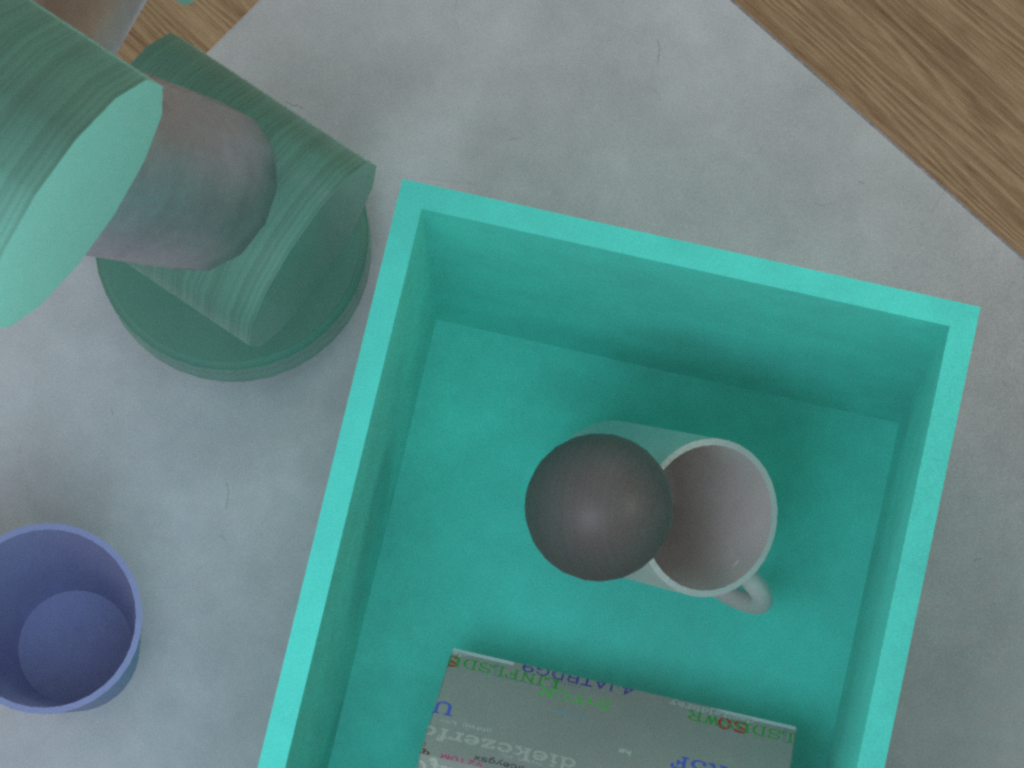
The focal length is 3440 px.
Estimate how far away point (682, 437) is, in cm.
159.9
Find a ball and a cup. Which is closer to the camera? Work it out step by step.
Ball: pixel (599, 507), depth ≈ 151.5 cm
Cup: pixel (65, 620), depth ≈ 169.6 cm
Compare the depths: 151.5 < 169.6
Closer to the camera: ball
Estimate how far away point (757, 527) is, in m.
1.617
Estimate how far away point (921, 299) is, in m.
1.505
